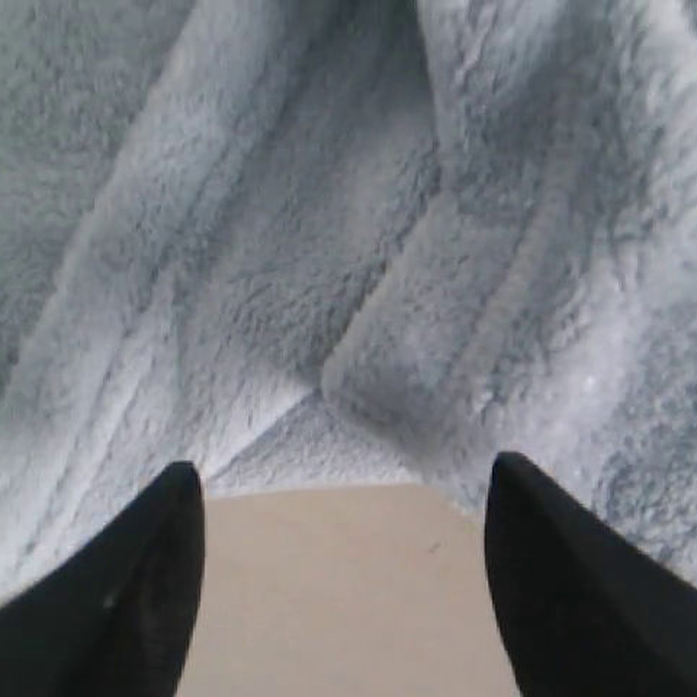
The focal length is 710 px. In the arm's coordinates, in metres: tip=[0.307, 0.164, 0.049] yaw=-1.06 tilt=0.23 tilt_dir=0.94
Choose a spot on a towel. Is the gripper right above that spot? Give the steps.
Towel: pixel (275, 243)
Going straight down, the gripper lands at: (359, 423)
Error right in the image: about -0.021 m
Error up in the image: about 0.042 m
Image right, in the arm's axes = (cos(yaw), sin(yaw)) = (cos(-1.06), sin(-1.06)) = (0.489, -0.872)
Image up, in the arm's axes = (-sin(yaw), cos(yaw)) = (0.872, 0.489)
Move = error right * image right + error up * image up = -0.021 * (0.489, -0.872) + 0.042 * (0.872, 0.489) = (0.026, 0.039) m
New position = tip + move = (0.307, 0.164) + (0.026, 0.039) = (0.333, 0.203) m
Distance to move = sqrt(0.026^2 + 0.039^2) = 0.047 m
Lined up (within 0.02 m)? 0.047 >= 0.02, so no
